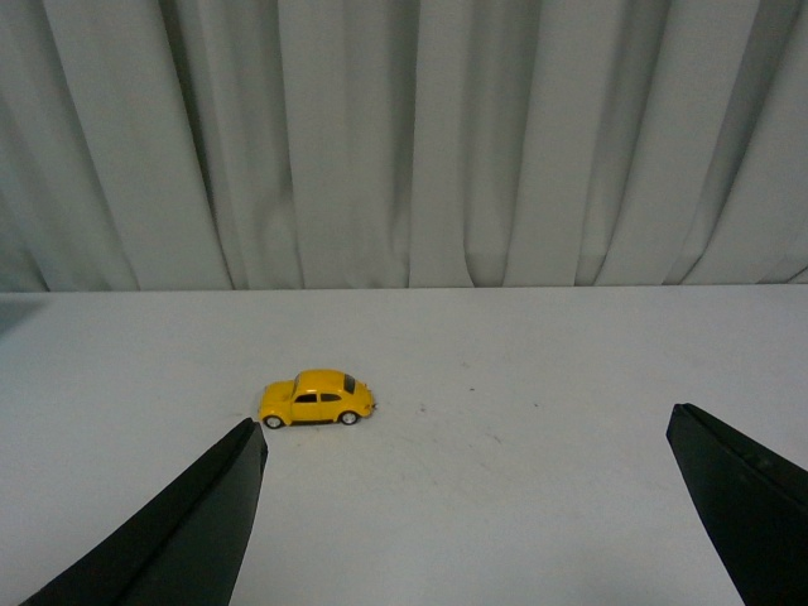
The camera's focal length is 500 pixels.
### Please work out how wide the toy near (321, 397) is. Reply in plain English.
Looks like 0.046 metres.

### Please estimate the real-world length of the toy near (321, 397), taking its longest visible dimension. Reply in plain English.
0.097 metres or so.

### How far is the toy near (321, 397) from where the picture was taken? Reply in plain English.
Around 0.434 metres.

